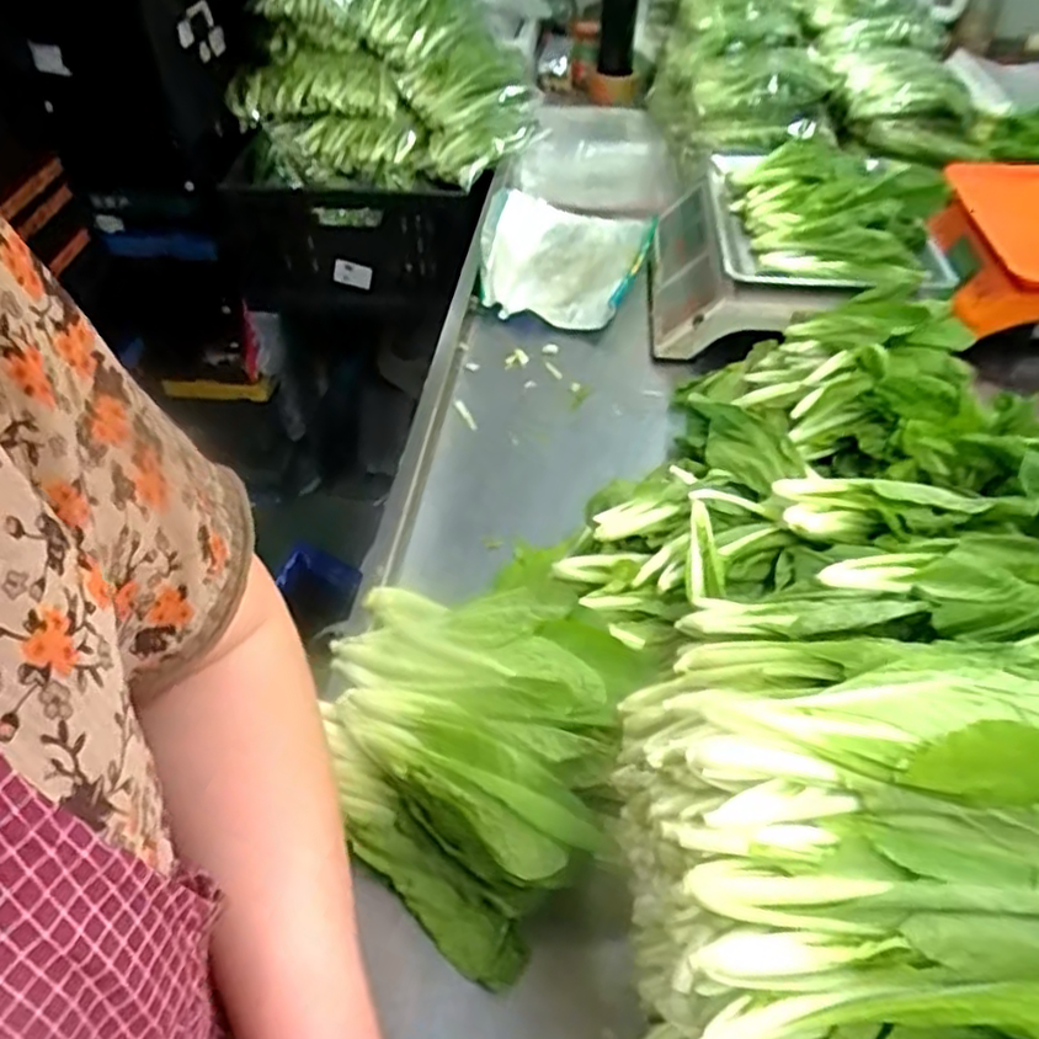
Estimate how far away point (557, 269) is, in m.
1.062
